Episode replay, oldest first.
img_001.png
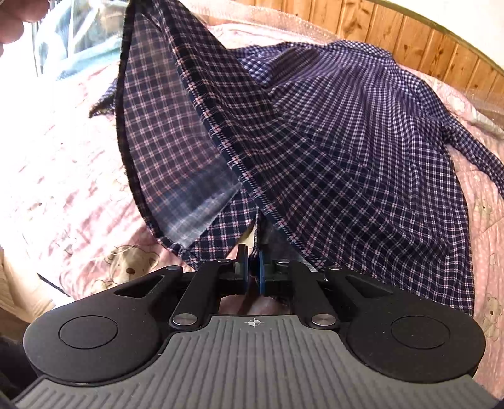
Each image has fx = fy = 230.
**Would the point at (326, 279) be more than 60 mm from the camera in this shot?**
Yes

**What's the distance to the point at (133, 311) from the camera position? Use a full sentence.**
Along the camera's viewing axis, the point at (133, 311) is 55 mm out.

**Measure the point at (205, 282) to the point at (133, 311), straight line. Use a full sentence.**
The 3D distance between the point at (205, 282) and the point at (133, 311) comes to 29 mm.

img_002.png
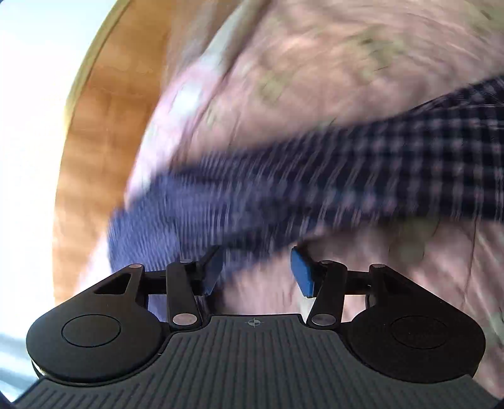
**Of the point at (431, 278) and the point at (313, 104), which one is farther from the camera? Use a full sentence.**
Of the point at (313, 104) and the point at (431, 278), the more distant from the viewpoint is the point at (313, 104).

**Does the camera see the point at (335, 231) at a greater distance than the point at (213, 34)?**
No

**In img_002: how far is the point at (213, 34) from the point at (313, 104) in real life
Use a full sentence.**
The distance of the point at (313, 104) from the point at (213, 34) is about 276 mm.

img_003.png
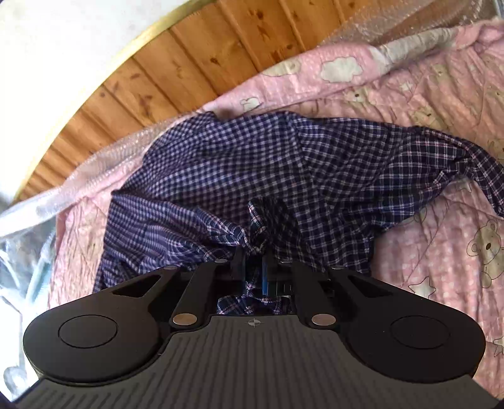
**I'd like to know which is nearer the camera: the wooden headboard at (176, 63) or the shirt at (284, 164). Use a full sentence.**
The wooden headboard at (176, 63) and the shirt at (284, 164) differ in depth, and the closer of them is the shirt.

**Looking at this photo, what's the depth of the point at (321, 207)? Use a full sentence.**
The distance from the camera to the point at (321, 207) is 240 mm.

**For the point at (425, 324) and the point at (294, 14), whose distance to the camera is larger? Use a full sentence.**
Of the point at (425, 324) and the point at (294, 14), the more remote from the camera is the point at (294, 14).

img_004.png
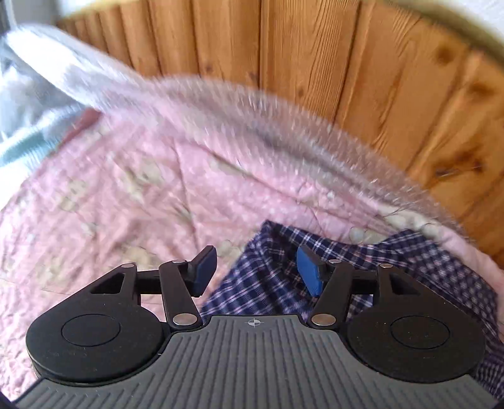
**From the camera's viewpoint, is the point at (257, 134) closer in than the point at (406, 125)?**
No

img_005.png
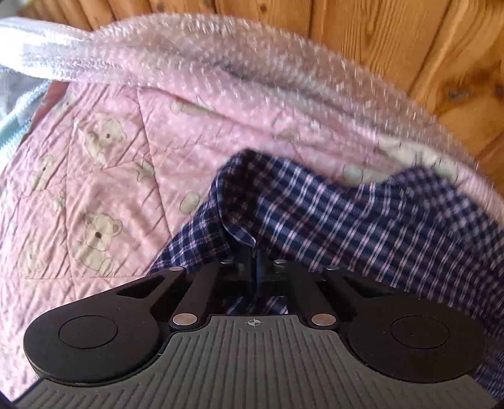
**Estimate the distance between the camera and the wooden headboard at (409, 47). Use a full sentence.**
The wooden headboard at (409, 47) has a depth from the camera of 108 mm.

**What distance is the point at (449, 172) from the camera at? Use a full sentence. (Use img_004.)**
The point at (449, 172) has a depth from the camera of 174 mm.

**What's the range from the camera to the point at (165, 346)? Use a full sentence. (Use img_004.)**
In camera coordinates, the point at (165, 346) has a depth of 46 mm.

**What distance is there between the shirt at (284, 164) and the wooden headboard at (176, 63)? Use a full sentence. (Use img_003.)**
The real-world distance between the shirt at (284, 164) and the wooden headboard at (176, 63) is approximately 295 mm.

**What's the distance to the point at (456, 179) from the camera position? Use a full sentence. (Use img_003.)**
The estimated depth of the point at (456, 179) from the camera is 195 mm.

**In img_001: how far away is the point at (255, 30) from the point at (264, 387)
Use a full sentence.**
The 3D distance between the point at (264, 387) and the point at (255, 30) comes to 764 mm.

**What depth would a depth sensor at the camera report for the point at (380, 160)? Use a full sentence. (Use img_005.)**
The point at (380, 160) sits 173 mm from the camera.

